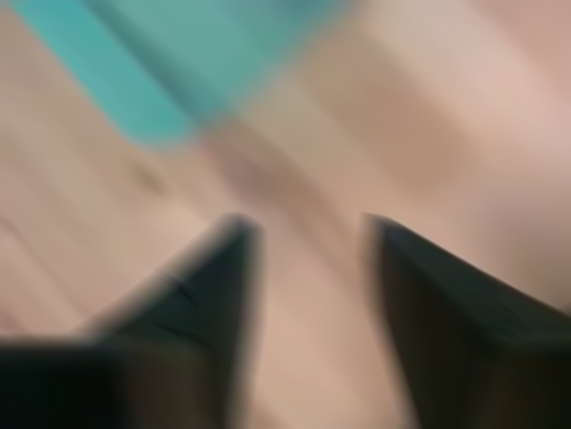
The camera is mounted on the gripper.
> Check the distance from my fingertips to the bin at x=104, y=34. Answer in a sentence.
That's about 20.2 cm.
